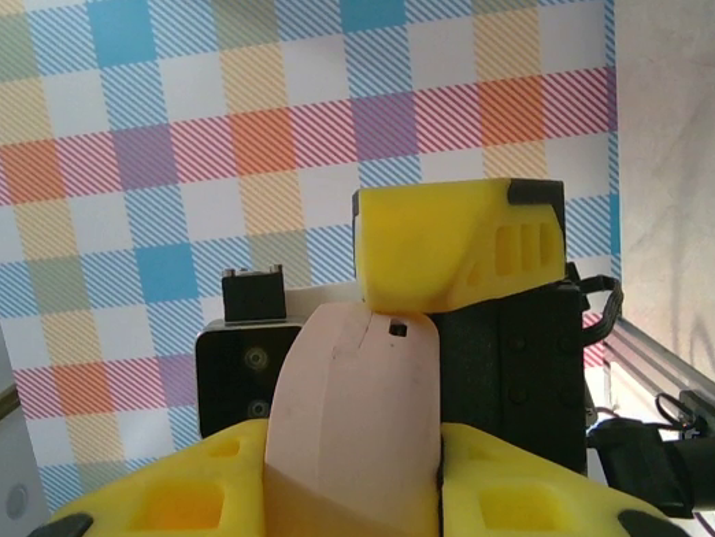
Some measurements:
- Quick check: how far is the case seen at (358, 428) from the spot at (436, 411)? In metres, please.
- 0.012 metres or so.
- What's the depth to the spot at (703, 362)? In metres, please.
- About 0.561 metres from the camera.
- Is the spot at (438, 278) more distant from the camera than 0.05 metres?
- yep
- Let me check the distance from the spot at (126, 128) to the spot at (89, 433). In metres, please.
- About 0.512 metres apart.
- Need depth of the case seen at (358, 428) from the camera. In metres, please.
- It's 0.074 metres away.
